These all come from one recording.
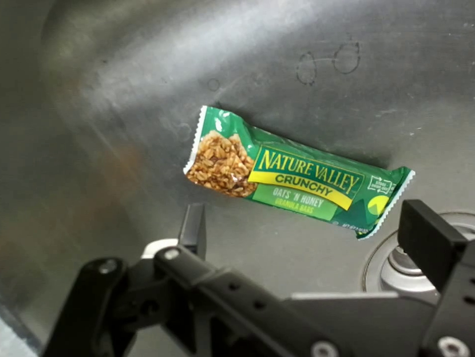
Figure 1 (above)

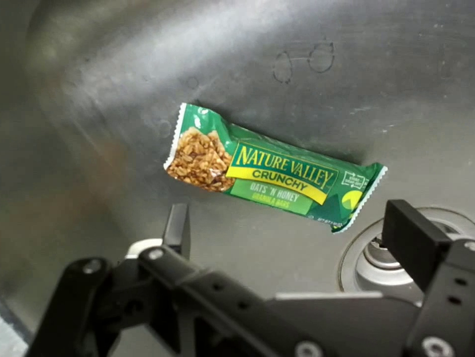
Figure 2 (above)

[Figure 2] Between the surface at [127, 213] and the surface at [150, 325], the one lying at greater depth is the surface at [127, 213].
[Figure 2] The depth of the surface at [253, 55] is 214 mm.
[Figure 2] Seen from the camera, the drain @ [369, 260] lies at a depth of 309 mm.
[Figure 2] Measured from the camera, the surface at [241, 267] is 286 mm away.
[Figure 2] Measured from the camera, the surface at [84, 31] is 201 mm away.
